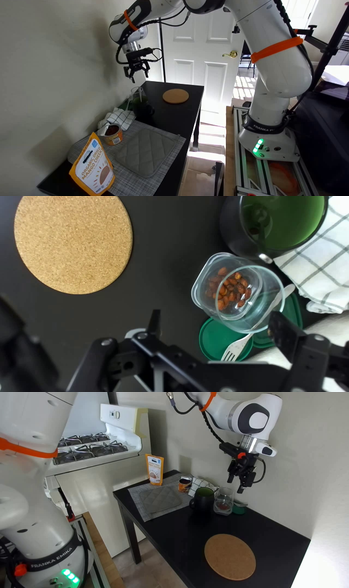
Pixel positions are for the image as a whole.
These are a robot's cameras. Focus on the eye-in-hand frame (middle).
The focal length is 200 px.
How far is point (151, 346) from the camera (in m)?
0.104
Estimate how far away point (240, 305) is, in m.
0.303
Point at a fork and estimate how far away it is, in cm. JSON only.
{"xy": [237, 347], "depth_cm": 33.6}
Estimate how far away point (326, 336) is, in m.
0.305
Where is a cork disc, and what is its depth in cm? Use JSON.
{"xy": [73, 245], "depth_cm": 31.7}
